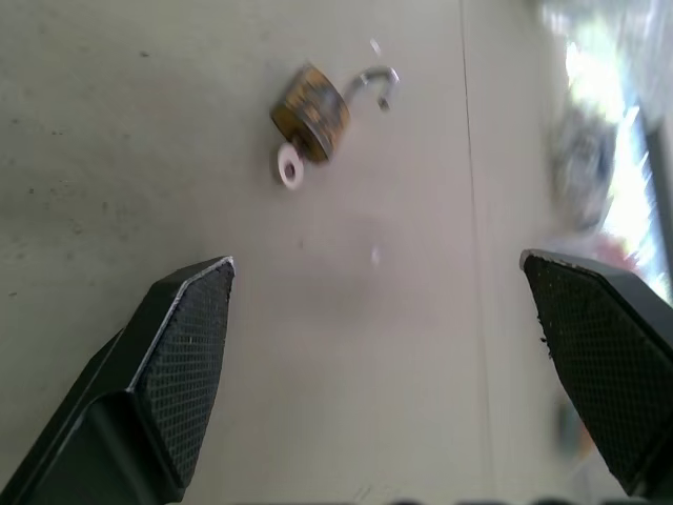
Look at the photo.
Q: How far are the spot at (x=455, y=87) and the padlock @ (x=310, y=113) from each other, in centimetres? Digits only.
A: 15.7
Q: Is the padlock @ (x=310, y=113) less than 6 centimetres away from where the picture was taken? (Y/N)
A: N.
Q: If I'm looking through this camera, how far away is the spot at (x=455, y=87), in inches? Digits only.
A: 10.1
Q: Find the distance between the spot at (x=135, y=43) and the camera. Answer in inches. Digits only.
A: 4.0
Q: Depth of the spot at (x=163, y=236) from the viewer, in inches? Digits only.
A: 3.9
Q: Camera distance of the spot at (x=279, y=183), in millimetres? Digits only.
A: 132
